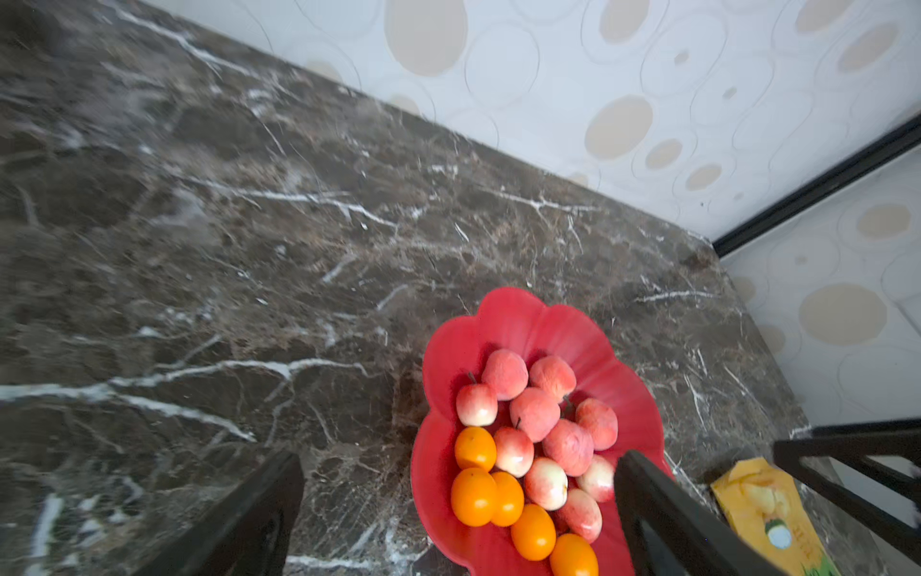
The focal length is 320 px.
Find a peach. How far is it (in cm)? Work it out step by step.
Location: (532, 409)
Endpoints: (519, 429), (549, 394)
Size in the image = √((549 - 519)² + (429 - 394)²) = 46 px
Physical size ≈ 4.0 cm
Distance from the camera = focal length · physical size / size in the image = 320 · 4.0 / 46 = 27.8 cm
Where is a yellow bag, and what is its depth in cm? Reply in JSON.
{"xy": [756, 490], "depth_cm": 37.0}
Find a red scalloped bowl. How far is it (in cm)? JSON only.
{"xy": [516, 322], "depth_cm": 32.9}
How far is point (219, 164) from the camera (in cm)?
30.2
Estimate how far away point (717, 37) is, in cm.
43.5
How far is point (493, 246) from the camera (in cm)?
41.1
